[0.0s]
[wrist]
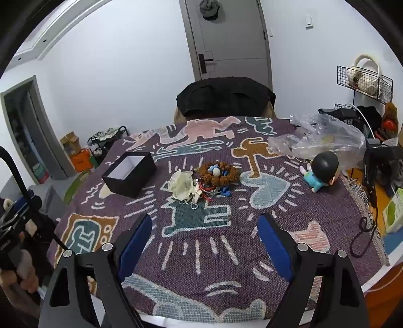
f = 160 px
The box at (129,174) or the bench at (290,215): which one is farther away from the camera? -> The box
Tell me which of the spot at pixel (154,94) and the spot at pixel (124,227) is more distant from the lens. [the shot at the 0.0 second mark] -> The spot at pixel (154,94)
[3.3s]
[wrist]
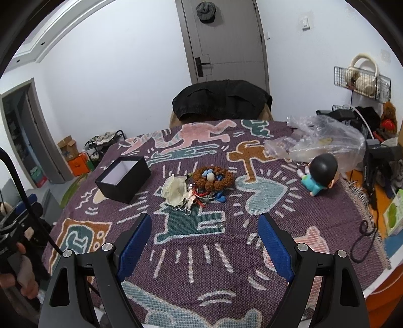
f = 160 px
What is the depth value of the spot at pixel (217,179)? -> 33.5 cm
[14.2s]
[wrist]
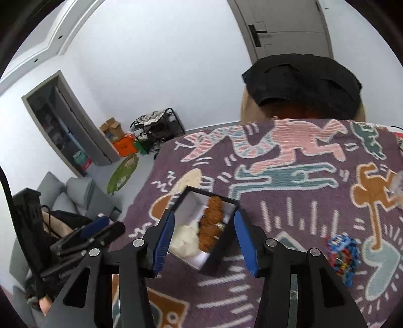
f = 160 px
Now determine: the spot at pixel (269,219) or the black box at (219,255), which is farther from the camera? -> The spot at pixel (269,219)
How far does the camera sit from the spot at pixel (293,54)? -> 40.8 cm
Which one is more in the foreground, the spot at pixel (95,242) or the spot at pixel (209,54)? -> The spot at pixel (95,242)
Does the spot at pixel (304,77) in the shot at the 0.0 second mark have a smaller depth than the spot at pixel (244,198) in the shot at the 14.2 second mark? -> No
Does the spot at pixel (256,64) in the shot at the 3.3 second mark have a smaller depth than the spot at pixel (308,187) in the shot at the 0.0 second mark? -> No
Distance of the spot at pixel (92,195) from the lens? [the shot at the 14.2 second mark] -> 119.9 cm
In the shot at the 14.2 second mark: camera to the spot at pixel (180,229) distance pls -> 26.7 cm
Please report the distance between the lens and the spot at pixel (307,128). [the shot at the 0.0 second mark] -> 36.0 cm
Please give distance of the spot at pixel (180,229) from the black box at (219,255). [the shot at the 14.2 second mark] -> 9.2 cm
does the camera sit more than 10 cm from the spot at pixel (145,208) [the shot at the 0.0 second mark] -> Yes
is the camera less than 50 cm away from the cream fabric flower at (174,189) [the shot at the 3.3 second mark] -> Yes
